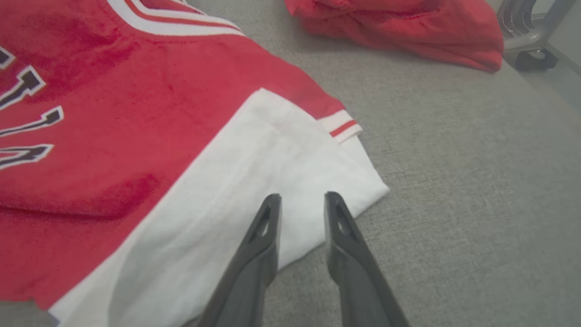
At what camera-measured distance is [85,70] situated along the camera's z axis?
0.501 ft

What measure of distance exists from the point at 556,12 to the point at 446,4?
796 mm

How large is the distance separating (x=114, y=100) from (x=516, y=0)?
105.7cm

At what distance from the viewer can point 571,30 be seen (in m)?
0.62

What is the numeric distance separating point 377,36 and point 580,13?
2.591ft

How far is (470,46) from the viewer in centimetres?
18.8

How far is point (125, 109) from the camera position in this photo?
14.3 centimetres

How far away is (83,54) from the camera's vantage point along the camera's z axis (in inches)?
5.98

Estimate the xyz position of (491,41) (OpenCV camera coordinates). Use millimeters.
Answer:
(140, -85, 184)

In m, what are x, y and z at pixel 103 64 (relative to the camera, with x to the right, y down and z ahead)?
(-0.105, -0.056, 0.156)

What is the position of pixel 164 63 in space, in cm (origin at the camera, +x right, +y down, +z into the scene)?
(-7.0, -5.5, 15.4)

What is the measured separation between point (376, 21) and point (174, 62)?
13.2cm

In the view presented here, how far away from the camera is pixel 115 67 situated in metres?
0.16

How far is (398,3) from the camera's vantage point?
0.554 feet

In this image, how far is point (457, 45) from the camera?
19.0 cm

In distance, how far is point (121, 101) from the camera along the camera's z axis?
0.14m
